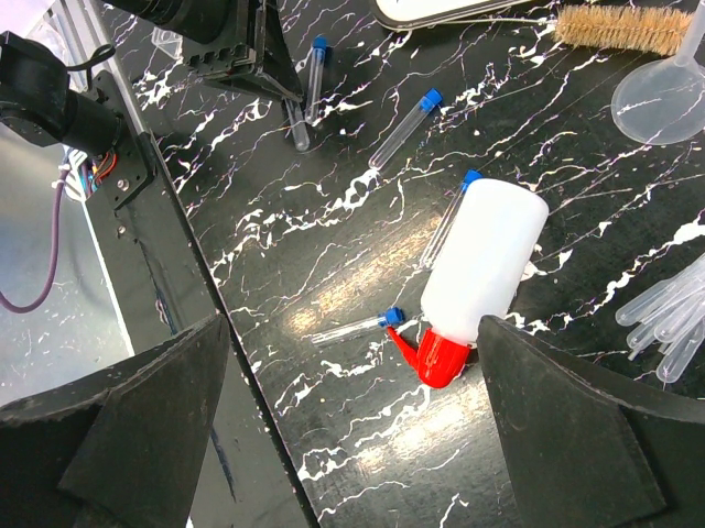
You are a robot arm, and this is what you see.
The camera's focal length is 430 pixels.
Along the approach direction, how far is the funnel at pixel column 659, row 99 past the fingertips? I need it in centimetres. about 20.7 cm
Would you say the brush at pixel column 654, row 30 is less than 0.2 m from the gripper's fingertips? no
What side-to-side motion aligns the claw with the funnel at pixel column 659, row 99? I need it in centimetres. right by 21.9 cm
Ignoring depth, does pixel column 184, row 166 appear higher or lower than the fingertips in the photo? higher
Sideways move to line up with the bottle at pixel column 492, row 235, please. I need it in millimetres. right by 93 mm
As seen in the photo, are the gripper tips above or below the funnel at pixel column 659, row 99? below
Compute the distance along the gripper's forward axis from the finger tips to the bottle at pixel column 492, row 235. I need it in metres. about 0.120 m
